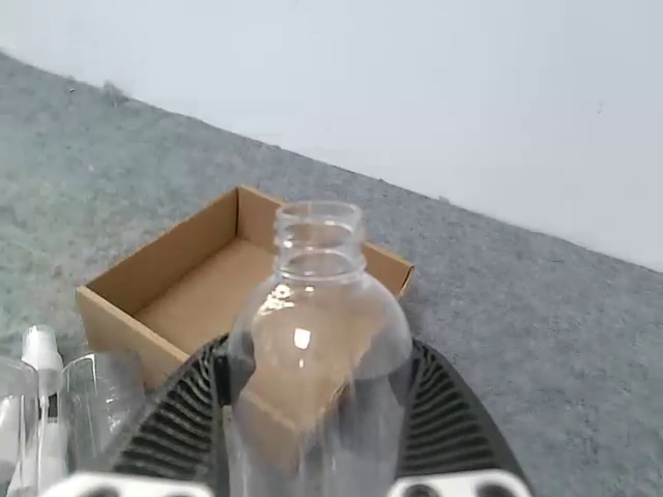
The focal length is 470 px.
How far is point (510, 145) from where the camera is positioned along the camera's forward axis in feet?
1.433

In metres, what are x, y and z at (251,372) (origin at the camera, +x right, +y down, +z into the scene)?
(-0.020, 0.028, 0.105)

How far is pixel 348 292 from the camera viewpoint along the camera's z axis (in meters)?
0.111

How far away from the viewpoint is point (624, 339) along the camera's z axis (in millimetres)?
375

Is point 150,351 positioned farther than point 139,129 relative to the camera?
No

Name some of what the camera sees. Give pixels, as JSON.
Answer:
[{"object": "cardboard box", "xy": [115, 300]}, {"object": "open-necked clear bottle", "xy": [316, 312]}]

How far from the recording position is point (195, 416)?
0.303 ft

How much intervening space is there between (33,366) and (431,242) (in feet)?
1.036

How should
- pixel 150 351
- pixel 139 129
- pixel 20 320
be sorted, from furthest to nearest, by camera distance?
pixel 139 129 → pixel 20 320 → pixel 150 351

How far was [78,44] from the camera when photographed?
0.543 m

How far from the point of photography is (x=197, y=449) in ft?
0.280

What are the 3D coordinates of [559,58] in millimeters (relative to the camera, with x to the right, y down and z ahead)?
(177, -155, 380)

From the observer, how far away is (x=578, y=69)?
0.380 m

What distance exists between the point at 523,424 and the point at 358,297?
246 mm

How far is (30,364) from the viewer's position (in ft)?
0.910

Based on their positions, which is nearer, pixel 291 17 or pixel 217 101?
pixel 291 17

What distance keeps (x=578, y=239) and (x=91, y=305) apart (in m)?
0.429

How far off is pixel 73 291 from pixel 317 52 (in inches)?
11.79
